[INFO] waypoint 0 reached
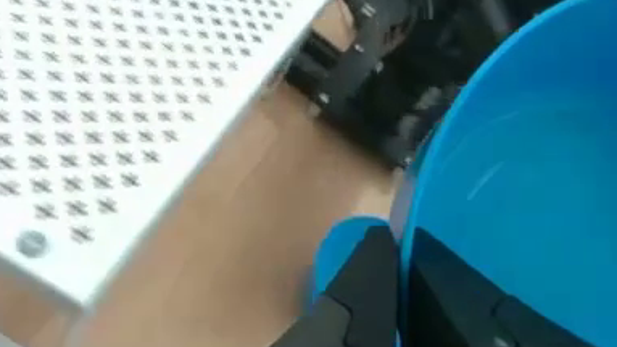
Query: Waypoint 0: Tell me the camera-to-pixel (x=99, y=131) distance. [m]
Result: 0.243
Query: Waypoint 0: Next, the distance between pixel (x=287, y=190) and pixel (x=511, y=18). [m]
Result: 0.262
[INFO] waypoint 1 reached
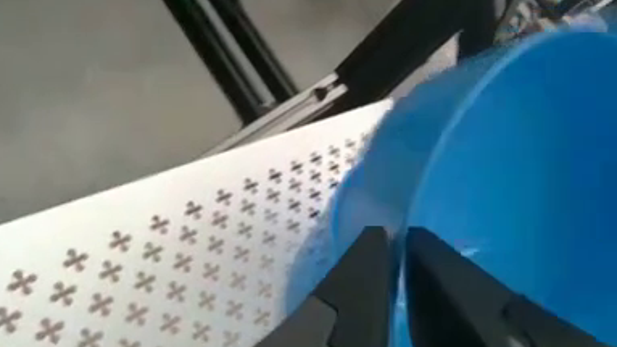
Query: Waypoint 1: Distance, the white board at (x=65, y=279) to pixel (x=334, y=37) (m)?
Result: 2.326
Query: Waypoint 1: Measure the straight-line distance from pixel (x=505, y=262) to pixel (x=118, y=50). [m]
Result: 1.565
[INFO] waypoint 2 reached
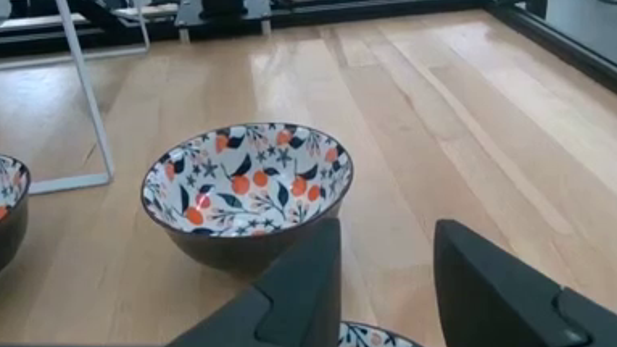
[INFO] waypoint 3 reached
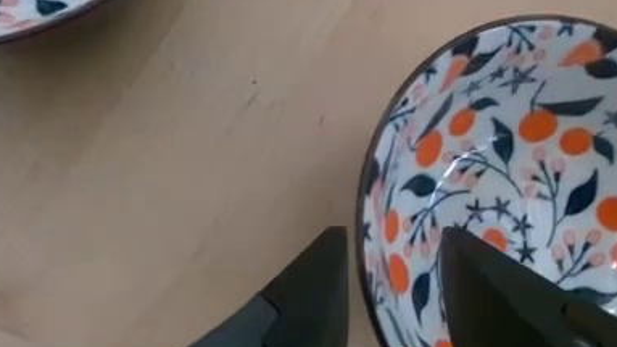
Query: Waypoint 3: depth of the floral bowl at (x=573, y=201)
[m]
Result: 0.182
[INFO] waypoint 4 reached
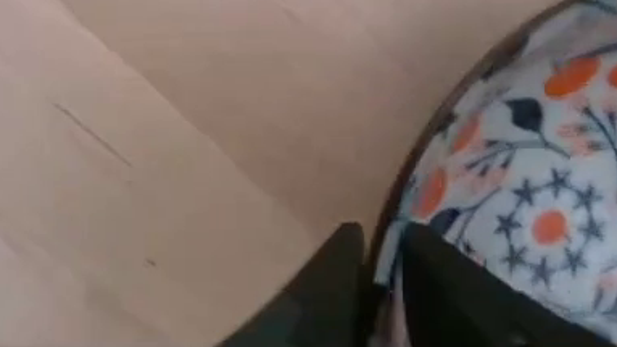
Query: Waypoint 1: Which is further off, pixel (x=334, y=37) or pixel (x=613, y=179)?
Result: pixel (x=334, y=37)
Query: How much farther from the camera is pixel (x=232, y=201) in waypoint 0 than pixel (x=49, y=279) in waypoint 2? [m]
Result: 0.152
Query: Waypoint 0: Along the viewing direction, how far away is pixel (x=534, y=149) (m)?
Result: 0.138
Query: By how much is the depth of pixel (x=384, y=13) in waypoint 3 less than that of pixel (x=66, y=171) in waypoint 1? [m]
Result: 1.056
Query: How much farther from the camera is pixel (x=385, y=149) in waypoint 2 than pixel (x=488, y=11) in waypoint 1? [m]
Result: 0.100
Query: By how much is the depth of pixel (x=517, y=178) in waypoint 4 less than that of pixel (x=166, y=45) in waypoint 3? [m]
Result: 0.066
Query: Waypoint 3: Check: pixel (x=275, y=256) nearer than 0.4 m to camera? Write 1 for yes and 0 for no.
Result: 1
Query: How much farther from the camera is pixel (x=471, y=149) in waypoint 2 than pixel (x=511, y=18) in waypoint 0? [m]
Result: 0.060
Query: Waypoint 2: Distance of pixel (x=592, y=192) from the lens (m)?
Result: 0.358
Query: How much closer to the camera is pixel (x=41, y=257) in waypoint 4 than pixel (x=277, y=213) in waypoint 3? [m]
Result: 0.046
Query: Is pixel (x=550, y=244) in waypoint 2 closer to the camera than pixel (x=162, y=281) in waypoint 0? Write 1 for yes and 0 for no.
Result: 1
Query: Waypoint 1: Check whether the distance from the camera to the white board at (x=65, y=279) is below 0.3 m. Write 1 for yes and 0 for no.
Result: 1
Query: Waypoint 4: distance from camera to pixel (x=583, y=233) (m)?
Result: 0.131
